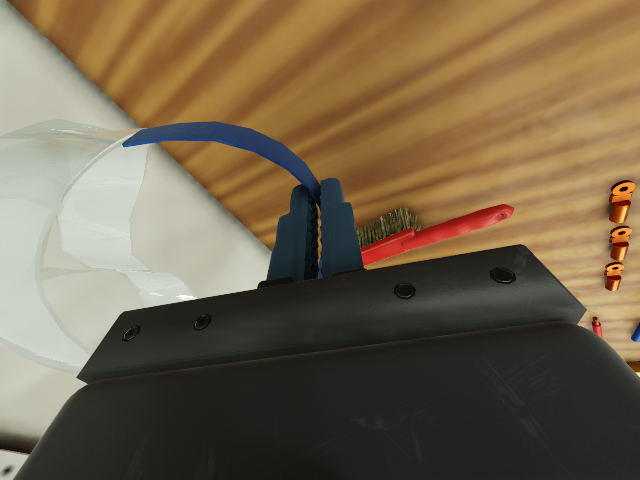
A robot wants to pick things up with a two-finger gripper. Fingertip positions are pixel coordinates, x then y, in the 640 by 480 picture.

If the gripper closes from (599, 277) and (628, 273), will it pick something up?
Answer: Yes

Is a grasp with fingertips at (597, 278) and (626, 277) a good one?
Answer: Yes

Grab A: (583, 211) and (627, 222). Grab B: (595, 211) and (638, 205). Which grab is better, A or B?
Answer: B

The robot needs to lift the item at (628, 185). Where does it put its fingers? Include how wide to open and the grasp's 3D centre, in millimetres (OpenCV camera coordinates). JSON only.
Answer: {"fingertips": [[613, 224], [626, 172]], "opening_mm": 90, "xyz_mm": [392, -52, 341]}

